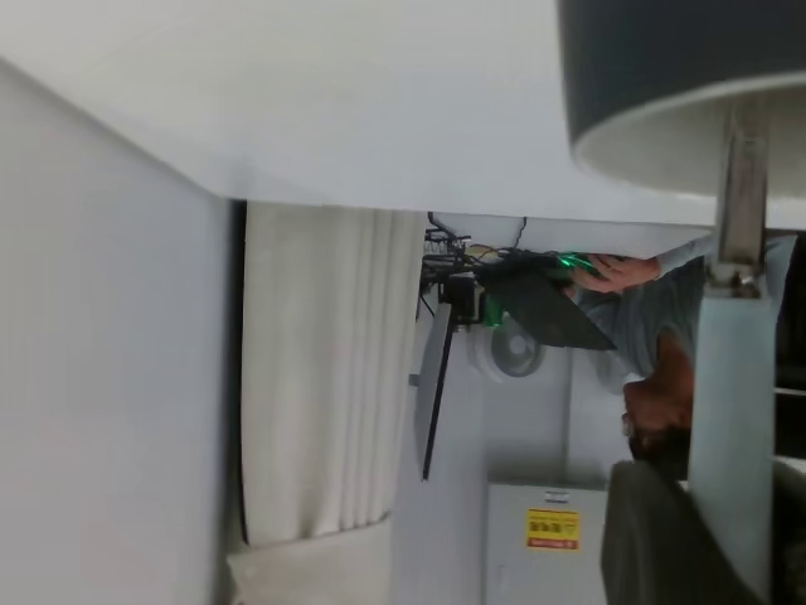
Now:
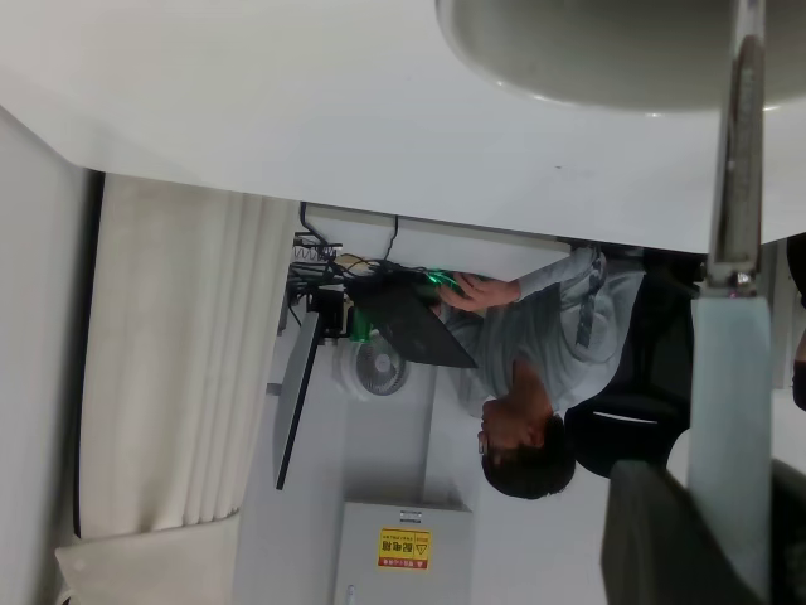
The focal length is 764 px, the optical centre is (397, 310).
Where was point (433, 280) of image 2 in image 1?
[566, 263]
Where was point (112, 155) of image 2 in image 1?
[252, 186]
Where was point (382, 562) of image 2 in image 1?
[530, 543]
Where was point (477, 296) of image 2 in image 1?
[614, 277]
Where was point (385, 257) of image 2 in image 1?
[515, 245]
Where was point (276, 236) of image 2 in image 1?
[407, 241]
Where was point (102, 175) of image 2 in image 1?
[244, 203]
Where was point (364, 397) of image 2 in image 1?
[500, 379]
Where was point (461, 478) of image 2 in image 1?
[606, 457]
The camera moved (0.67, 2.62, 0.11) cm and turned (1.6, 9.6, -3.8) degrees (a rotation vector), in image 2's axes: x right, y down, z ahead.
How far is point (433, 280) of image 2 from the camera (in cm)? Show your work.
Same point in image 1: (566, 263)
Lens distortion: small
Corrected for the turn = (566, 263) rotated by (-1.6, -9.6, 3.8) degrees = (437, 292)
Disparity in y = 292 - 280 = 12 px
Pixels from centre = 292 - 310 = -18 px
Depth = (focal length · move down - pixels from centre · move ahead) / disparity = (764 · 2.62 - (-18) · 0.11) / 12 = (2001.68 - (-1.98)) / 12 = 2003.66 / 12 = 167.0 cm
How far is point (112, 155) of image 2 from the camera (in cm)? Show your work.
Same point in image 1: (252, 186)
Lens distortion: small
Corrected for the turn = (252, 186) rotated by (-1.6, -9.6, 3.8) degrees = (123, 188)
Disparity in y = 188 - 155 = 33 px
Pixels from centre = 188 - 310 = -122 px
Depth = (focal length · move down - pixels from centre · move ahead) / disparity = (764 · 2.62 - (-122) · 0.11) / 33 = (2001.68 - (-13.42)) / 33 = 2015.1 / 33 = 61.1 cm
